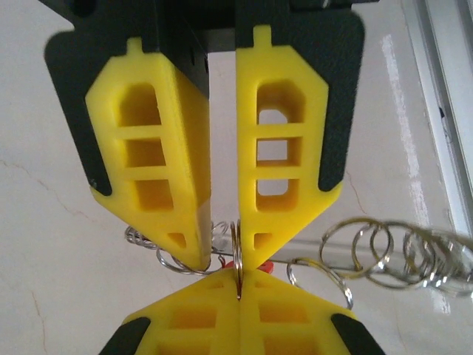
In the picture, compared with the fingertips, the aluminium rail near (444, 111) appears higher.
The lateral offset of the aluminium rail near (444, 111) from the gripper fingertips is 172 mm to the right.
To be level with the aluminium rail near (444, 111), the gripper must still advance 174 mm.
